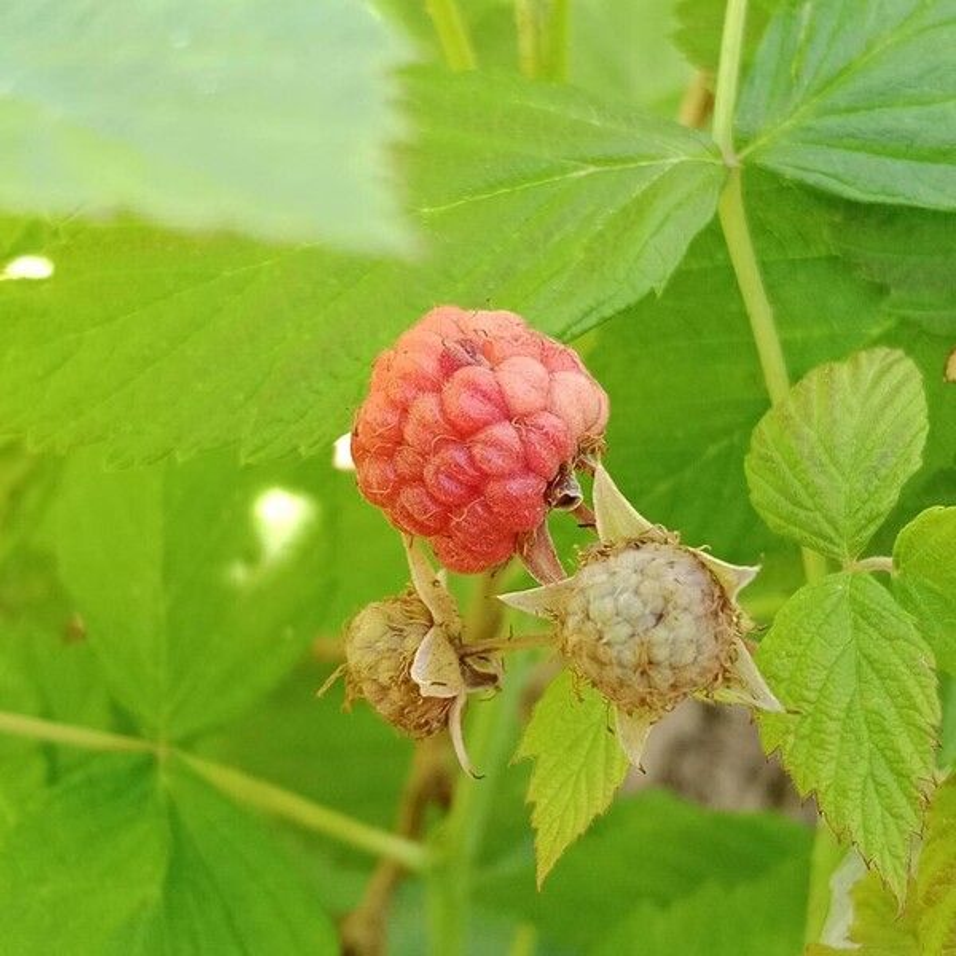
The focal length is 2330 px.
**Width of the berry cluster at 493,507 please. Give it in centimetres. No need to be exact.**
Roughly 3cm.

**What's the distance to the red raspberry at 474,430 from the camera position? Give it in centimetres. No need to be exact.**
Roughly 16cm.

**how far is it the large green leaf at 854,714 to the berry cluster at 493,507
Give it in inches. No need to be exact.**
Roughly 1in.

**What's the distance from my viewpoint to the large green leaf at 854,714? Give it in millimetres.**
Roughly 163mm.

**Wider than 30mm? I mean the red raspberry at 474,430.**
No.

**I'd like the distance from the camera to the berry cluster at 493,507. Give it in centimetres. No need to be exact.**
Roughly 16cm.

